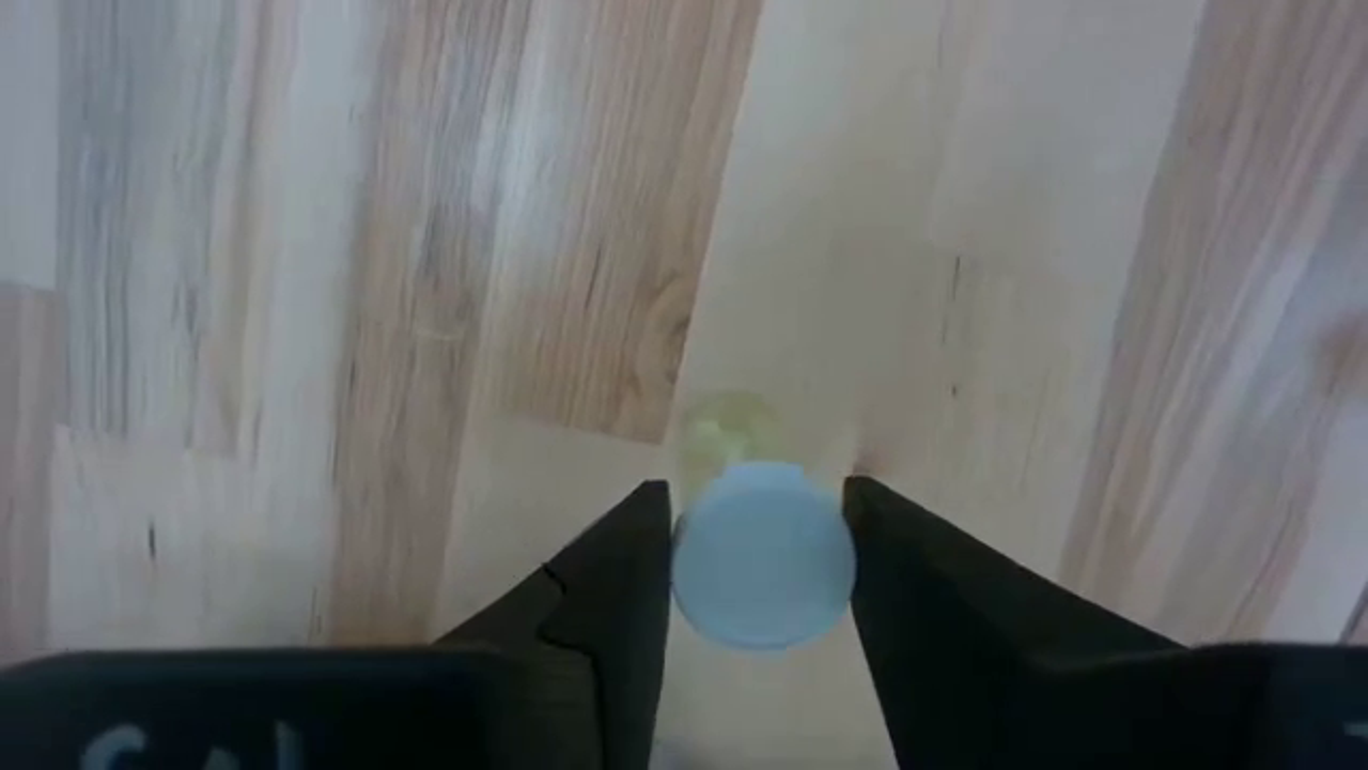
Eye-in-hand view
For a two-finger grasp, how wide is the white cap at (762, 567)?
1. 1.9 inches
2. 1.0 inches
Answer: 2.
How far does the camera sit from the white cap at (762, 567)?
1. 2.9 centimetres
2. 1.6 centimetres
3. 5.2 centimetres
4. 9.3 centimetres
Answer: 4.
